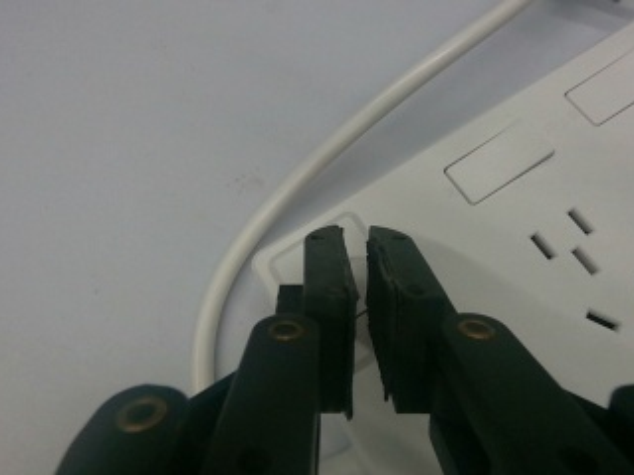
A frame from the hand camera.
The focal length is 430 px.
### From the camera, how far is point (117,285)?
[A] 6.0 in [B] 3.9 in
[A]

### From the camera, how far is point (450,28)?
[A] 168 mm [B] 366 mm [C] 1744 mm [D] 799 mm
[A]

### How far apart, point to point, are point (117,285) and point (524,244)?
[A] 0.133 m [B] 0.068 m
[A]

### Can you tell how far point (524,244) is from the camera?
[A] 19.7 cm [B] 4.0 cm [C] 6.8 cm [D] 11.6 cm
[D]

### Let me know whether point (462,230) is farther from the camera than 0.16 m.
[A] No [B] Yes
[A]

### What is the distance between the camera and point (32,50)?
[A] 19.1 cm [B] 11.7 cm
[A]

